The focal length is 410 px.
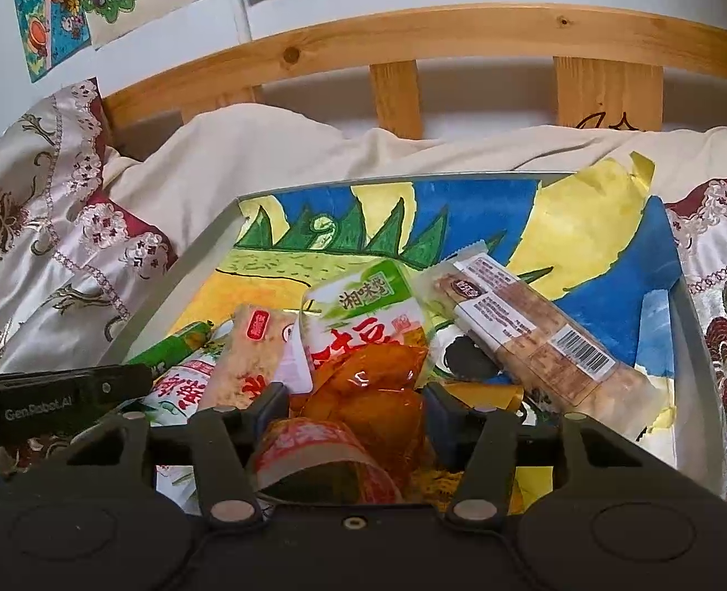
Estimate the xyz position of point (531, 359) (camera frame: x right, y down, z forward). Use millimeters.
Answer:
(75, 29, 173)

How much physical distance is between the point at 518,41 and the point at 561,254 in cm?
22.4

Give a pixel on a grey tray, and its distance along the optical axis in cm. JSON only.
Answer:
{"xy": [696, 331], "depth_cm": 14.8}

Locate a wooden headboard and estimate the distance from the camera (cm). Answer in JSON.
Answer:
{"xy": [461, 30], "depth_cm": 33.1}

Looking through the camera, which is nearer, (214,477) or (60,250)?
(214,477)

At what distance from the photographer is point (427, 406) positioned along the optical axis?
115 millimetres

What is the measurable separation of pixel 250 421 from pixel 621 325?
0.643ft

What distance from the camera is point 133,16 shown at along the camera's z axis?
454 millimetres

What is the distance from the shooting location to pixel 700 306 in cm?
18.6

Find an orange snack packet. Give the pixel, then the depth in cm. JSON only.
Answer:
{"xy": [367, 398], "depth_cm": 12.9}

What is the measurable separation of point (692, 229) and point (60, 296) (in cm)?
48.9

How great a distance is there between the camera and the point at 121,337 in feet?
0.89

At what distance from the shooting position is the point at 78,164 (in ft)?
1.39

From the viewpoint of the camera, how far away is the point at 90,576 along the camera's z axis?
35mm

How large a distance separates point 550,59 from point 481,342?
317 millimetres

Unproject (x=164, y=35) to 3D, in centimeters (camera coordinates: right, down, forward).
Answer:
(-29.1, -38.3, 46.8)

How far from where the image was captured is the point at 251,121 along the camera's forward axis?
40.8cm

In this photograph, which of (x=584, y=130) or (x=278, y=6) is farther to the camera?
(x=278, y=6)

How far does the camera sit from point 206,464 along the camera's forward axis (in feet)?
0.22

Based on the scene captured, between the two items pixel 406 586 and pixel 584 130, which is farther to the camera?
pixel 584 130
